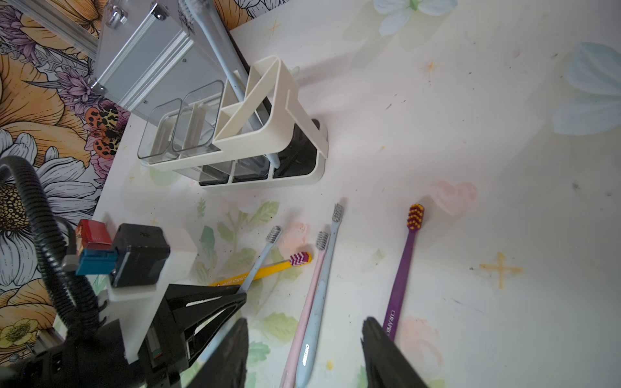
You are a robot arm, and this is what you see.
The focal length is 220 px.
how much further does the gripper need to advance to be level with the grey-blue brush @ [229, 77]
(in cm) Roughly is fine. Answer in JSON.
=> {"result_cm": 20}
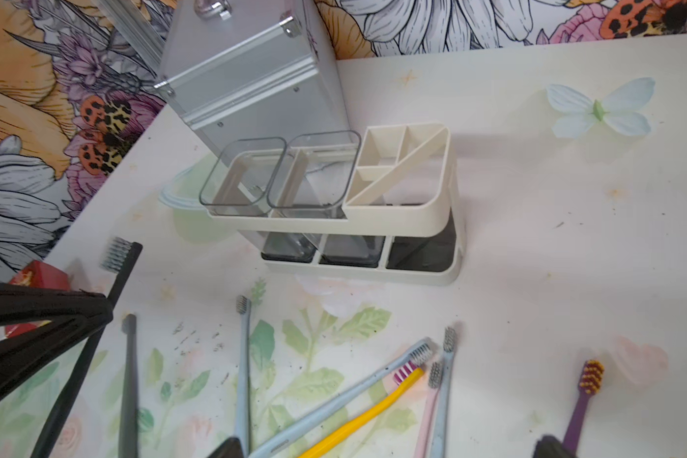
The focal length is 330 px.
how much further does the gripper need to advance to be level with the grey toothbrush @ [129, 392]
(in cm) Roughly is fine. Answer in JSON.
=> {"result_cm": 20}
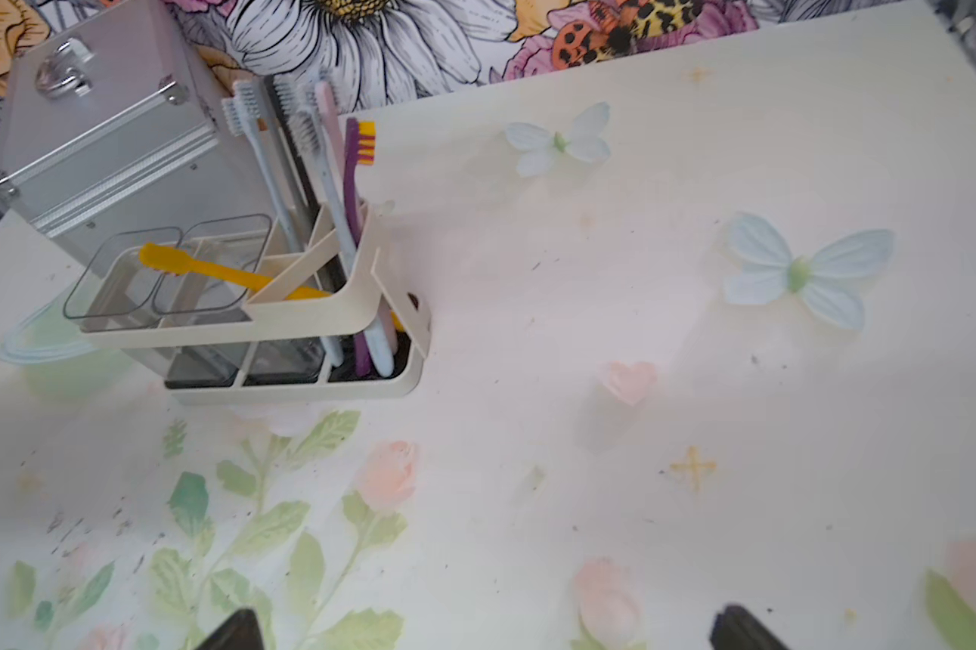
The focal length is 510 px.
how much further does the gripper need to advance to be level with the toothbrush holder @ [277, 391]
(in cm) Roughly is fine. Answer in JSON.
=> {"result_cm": 28}
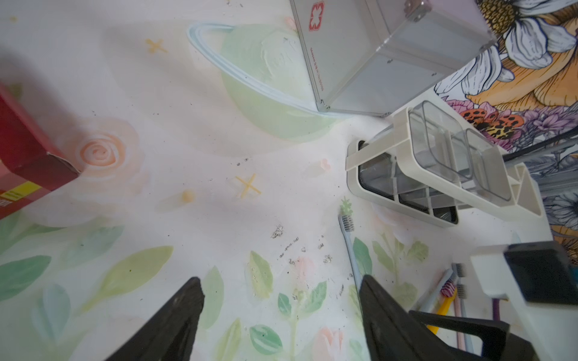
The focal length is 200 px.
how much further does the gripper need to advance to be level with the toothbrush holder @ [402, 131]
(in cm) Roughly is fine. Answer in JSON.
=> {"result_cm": 16}
